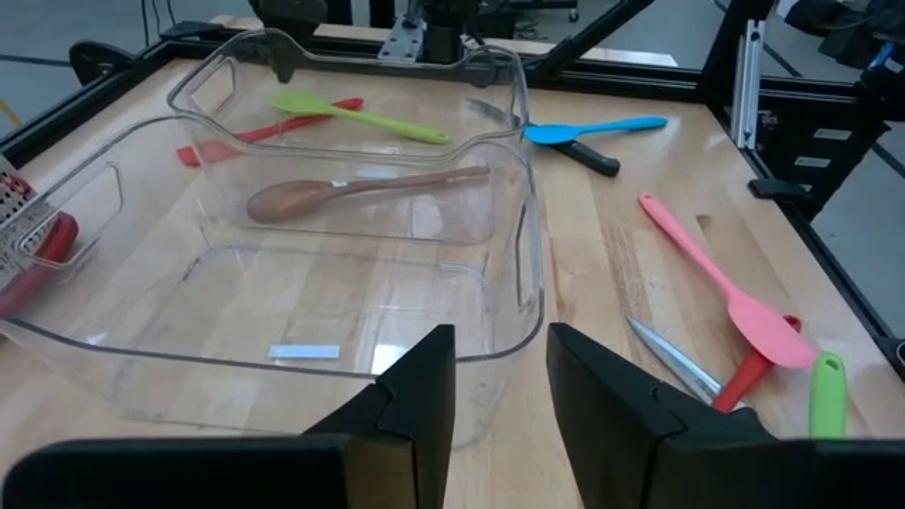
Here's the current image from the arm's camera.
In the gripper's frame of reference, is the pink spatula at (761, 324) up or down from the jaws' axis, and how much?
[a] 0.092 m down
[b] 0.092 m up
[a] 0.092 m down

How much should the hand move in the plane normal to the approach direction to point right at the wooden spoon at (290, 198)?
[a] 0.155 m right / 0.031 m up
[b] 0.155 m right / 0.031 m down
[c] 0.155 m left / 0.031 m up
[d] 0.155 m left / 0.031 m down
[d] 0.155 m left / 0.031 m down

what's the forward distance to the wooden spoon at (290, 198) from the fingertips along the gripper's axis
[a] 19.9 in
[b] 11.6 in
[b] 11.6 in

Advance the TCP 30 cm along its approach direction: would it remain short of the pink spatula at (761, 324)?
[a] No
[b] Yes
[a] No

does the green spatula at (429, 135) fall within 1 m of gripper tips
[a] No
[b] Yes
[b] Yes

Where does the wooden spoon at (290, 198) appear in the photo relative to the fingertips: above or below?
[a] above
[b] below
[a] above

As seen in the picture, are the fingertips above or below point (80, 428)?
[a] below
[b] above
[b] above

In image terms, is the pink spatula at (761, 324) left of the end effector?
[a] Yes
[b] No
[b] No

